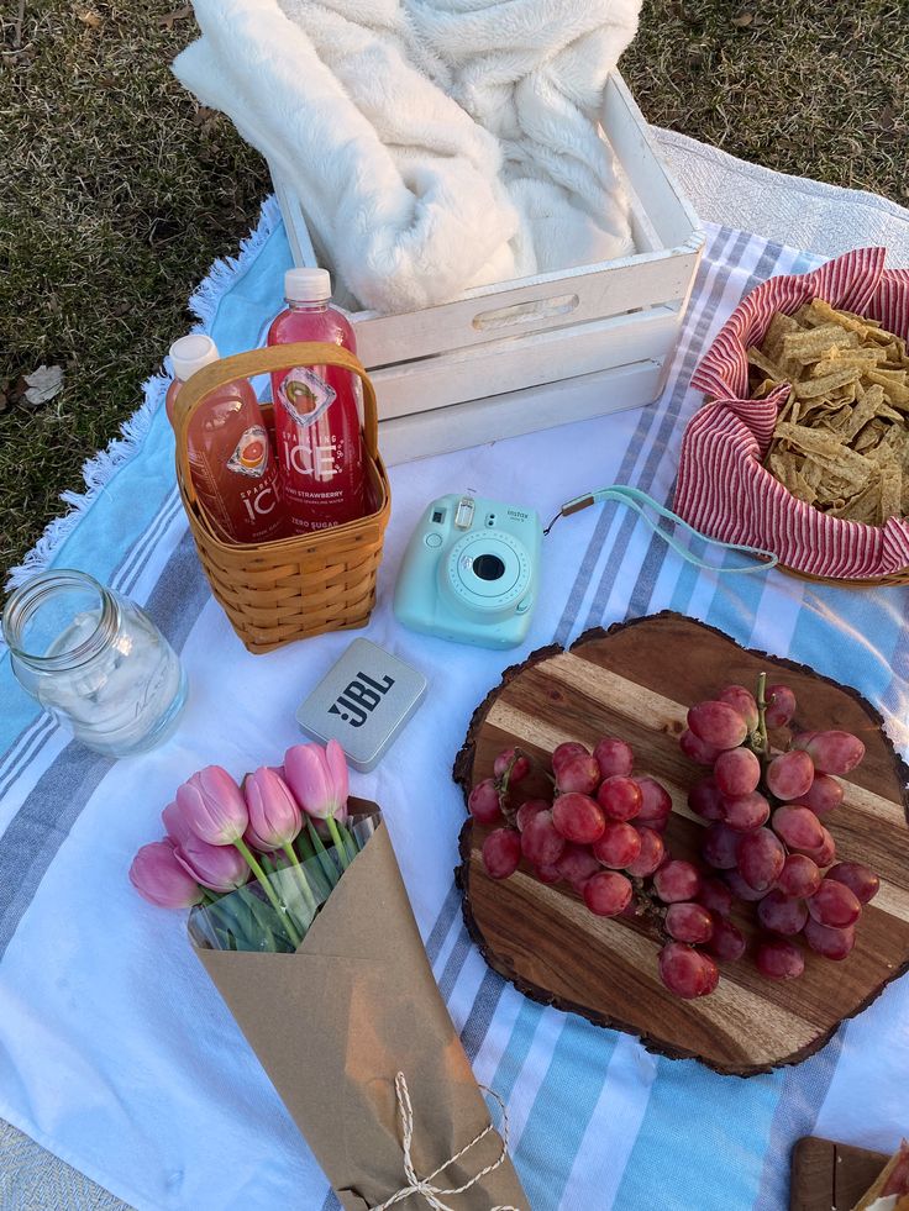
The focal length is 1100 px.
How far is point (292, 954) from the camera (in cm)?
69.6
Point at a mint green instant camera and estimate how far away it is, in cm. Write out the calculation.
Pixel: (471, 572)
Endpoints: (439, 636), (506, 505)
Span in the image = √((506 − 439)² + (636 − 505)²) = 147 px
True span ≈ 11.4 cm
Distance from the camera = focal length × true span ÷ span in the image = 1100 × 11.4 ÷ 147 = 85.3 cm
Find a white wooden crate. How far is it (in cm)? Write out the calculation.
Pixel: (535, 324)
Endpoints: (379, 412), (698, 231)
Span in the image = √((698 − 379)² + (412 − 231)²) = 367 px
True span ≈ 29.4 cm
Distance from the camera = focal length × true span ÷ span in the image = 1100 × 29.4 ÷ 367 = 88.1 cm
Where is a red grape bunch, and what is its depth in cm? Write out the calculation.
Pixel: (776, 825)
Endpoints: (739, 686), (803, 970)
Span in the image = √((803 − 739)² + (970 − 686)²) = 291 px
True span ≈ 19.4 cm
Distance from the camera = focal length × true span ÷ span in the image = 1100 × 19.4 ÷ 291 = 73.3 cm
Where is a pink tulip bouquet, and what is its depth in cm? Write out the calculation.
Pixel: (326, 974)
Endpoints: (211, 767), (467, 1207)
Span in the image = √((467 − 211)² + (1207 − 767)²) = 509 px
True span ≈ 33.0 cm
Distance from the camera = focal length × true span ÷ span in the image = 1100 × 33.0 ÷ 509 = 71.3 cm
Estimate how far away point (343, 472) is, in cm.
74.7
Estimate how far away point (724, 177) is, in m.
1.18
